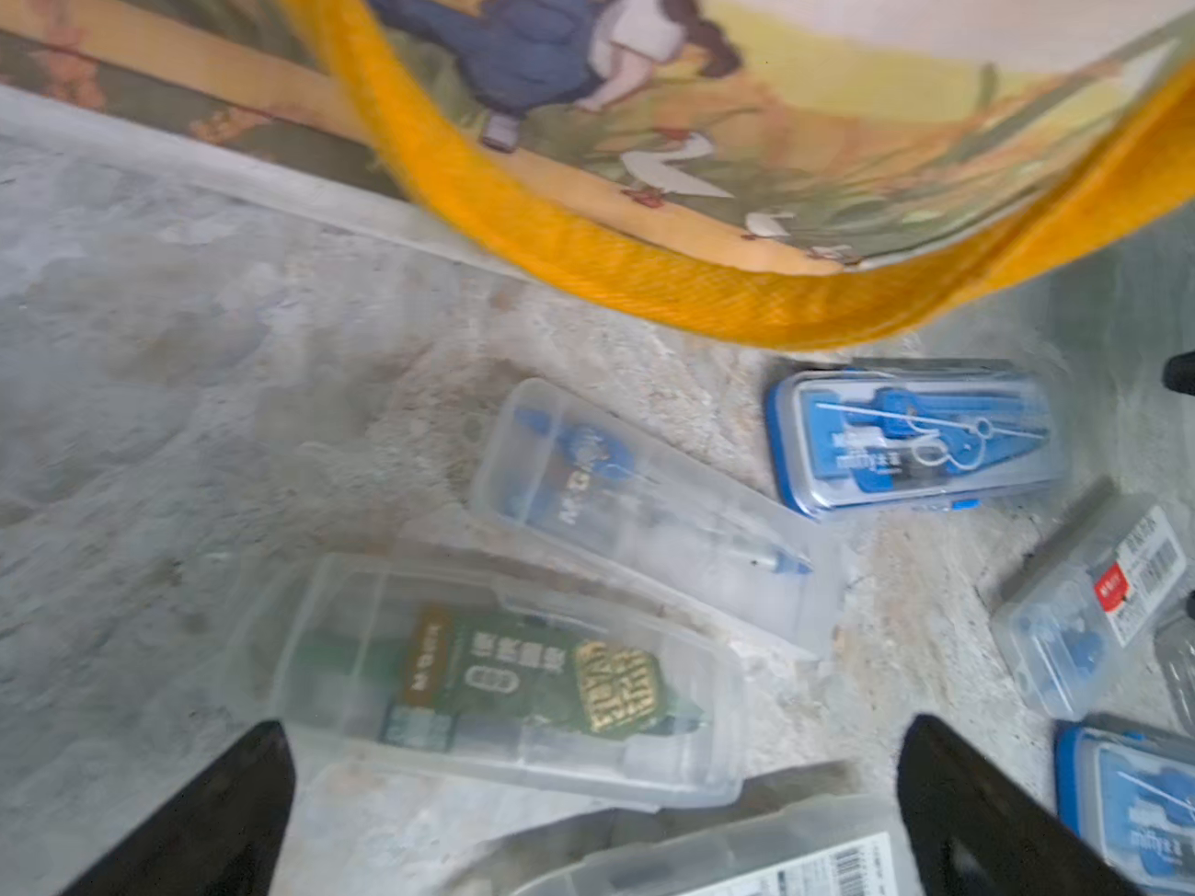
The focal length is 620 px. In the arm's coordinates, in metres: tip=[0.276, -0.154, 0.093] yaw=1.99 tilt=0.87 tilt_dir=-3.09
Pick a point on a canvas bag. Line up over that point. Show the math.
Canvas bag: pixel (788, 76)
Spot straight below the gripper: (486, 686)
Offset right in the picture: about 0.035 m
Offset up in the picture: about 0.113 m
Picture right, in the arm's axes = (cos(yaw), sin(yaw)) = (cos(1.99), sin(1.99)) = (-0.407, 0.913)
Picture up, in the arm's axes = (-sin(yaw), cos(yaw)) = (-0.913, -0.407)
Move = offset right * picture right + offset up * picture up = 0.035 * (-0.407, 0.913) + 0.113 * (-0.913, -0.407) = (-0.117, -0.014) m
Target = tip + move = (0.276, -0.154) + (-0.117, -0.014) = (0.159, -0.168) m
Distance to move = sqrt((-0.117)^2 + (-0.014)^2) = 0.118 m
Lined up already (within 0.02 m)? 0.118 >= 0.02, so no
